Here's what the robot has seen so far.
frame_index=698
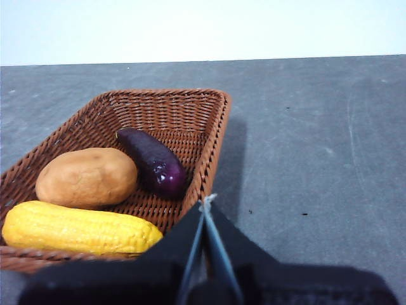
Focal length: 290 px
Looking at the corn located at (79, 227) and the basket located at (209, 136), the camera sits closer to the corn.
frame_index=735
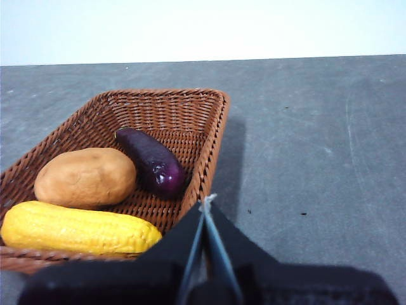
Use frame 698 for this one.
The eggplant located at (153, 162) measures 3.8 cm across.
